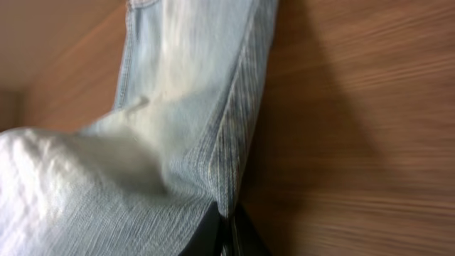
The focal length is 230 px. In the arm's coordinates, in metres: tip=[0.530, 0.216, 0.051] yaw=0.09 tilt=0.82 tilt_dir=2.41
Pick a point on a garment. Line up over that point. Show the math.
Garment: at (111, 188)
Spot straight below the gripper: (280, 195)
Offset right in the picture ≈ -0.125 m
Offset up in the picture ≈ -0.002 m
Picture right, in the arm's axes = (cos(yaw), sin(yaw)) = (cos(0.09), sin(0.09)) = (0.996, 0.090)
Picture up, in the arm's axes = (-sin(yaw), cos(yaw)) = (-0.090, 0.996)
Move = offset right × picture right + offset up × picture up = -0.125 × (0.996, 0.090) + (-0.002) × (-0.090, 0.996) = (-0.124, -0.013) m
Goal = tip + move = (0.530, 0.216) + (-0.124, -0.013) = (0.406, 0.203) m
Distance to move = √((-0.124)² + (-0.013)²) = 0.125 m
Lined up before moving (within 0.02 m)? 0.125 ≥ 0.02, so no
